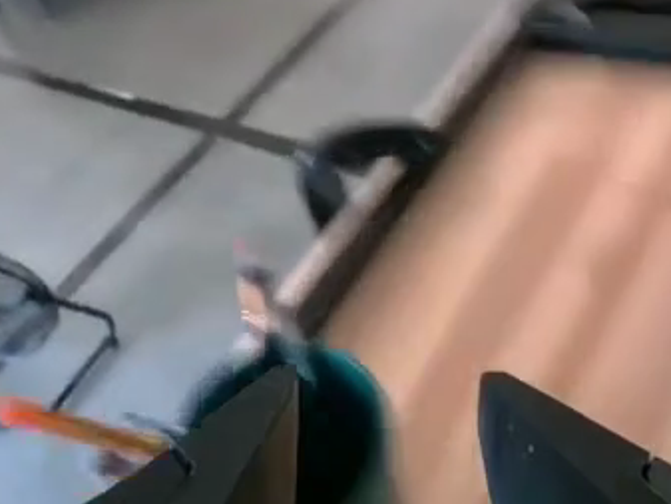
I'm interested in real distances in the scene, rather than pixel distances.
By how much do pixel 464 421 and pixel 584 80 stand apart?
27.2 cm

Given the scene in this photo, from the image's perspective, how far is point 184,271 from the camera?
1686mm

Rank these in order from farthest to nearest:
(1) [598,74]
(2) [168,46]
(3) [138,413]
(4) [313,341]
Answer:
(2) [168,46], (3) [138,413], (1) [598,74], (4) [313,341]

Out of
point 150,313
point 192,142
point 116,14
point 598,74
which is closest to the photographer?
point 598,74

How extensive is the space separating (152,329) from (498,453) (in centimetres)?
157.0

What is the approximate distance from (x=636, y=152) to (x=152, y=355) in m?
1.315

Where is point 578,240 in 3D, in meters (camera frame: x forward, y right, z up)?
(0.372, 0.140, 0.006)

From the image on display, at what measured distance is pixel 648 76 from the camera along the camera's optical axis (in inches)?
17.54

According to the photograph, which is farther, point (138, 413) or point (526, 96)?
point (138, 413)

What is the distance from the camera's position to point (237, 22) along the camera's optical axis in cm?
251.2

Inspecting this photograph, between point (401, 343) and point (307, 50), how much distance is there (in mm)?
2016

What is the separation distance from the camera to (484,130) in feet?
1.495

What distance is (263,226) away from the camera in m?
1.717

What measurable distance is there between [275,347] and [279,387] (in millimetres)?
146

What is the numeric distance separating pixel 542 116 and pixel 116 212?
1682mm

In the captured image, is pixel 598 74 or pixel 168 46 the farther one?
pixel 168 46

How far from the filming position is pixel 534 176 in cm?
41.4

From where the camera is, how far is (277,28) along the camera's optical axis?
239.5cm

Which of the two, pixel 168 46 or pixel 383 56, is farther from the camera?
pixel 168 46

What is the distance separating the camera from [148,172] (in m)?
2.026

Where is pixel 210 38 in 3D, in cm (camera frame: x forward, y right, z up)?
(249.4, -47.4, 80.1)

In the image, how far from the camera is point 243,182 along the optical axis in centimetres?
186.1

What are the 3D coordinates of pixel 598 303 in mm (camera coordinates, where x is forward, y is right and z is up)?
(341, 140, -28)
